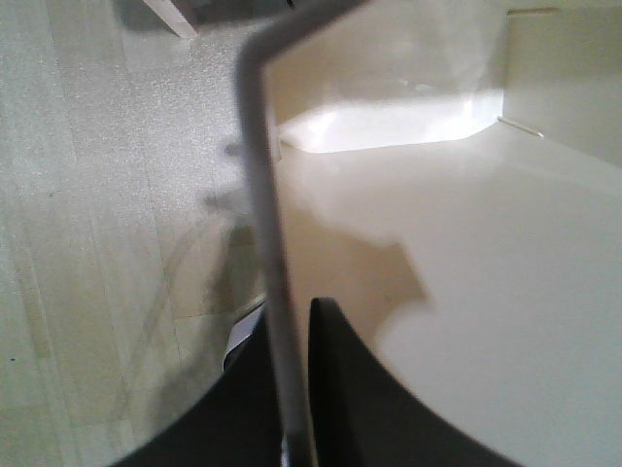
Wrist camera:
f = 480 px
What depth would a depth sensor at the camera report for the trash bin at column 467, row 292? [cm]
27.5 cm

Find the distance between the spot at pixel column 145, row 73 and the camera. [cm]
80.5 cm

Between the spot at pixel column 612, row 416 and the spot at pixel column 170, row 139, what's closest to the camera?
the spot at pixel column 612, row 416

